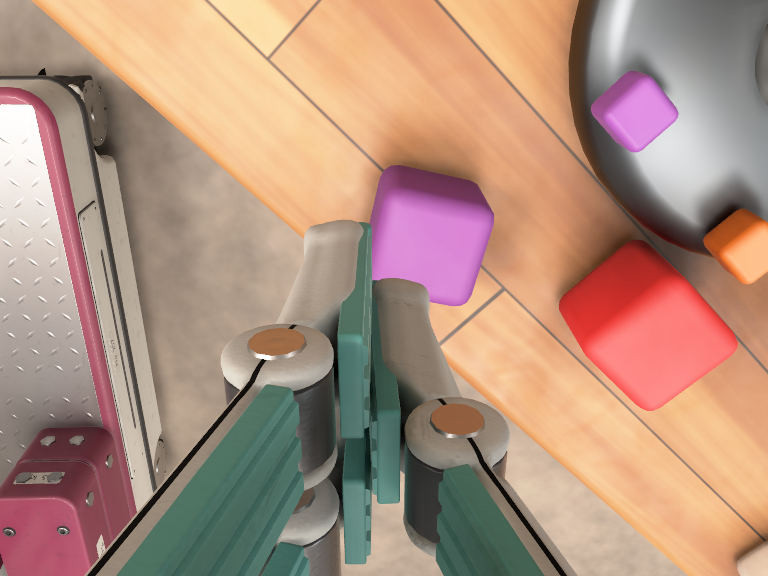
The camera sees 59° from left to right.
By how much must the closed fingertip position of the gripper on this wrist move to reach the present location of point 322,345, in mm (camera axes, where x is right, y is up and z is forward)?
(-5, 5, -43)

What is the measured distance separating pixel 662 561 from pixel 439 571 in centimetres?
50.6

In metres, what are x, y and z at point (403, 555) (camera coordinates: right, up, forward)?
(0.043, -0.592, 1.489)

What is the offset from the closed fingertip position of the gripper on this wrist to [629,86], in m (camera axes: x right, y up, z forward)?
(0.100, 0.092, 0.133)

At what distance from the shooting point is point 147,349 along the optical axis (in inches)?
47.14

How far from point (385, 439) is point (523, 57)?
247 millimetres

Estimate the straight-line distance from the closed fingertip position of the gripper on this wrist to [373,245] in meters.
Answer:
0.163

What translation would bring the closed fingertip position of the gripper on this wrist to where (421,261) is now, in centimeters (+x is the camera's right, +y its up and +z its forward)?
(1.9, 2.4, 15.8)

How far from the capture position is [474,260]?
0.292 m

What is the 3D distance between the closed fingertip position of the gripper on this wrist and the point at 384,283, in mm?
15

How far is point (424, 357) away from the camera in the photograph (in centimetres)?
11.3

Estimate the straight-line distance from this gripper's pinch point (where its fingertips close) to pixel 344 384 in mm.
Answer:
35

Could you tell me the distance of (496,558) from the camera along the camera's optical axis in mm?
76

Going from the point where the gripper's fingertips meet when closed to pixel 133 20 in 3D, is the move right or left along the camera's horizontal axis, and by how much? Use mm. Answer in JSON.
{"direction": "left", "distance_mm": 106}

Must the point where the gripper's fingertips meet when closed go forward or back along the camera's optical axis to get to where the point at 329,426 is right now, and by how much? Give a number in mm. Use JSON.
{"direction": "back", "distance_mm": 40}

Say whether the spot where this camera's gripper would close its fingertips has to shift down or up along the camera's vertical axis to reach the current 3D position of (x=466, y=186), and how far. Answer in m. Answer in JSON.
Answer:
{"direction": "up", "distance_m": 0.059}

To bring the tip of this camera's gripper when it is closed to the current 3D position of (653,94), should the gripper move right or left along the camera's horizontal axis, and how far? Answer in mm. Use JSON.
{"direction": "right", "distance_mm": 108}

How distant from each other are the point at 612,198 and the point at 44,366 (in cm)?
90.5

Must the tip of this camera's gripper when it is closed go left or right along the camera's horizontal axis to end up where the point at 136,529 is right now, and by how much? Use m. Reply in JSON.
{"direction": "left", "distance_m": 0.020}

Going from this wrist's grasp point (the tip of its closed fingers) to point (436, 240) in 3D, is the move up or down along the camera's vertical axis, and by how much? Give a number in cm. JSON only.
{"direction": "up", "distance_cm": 3.3}
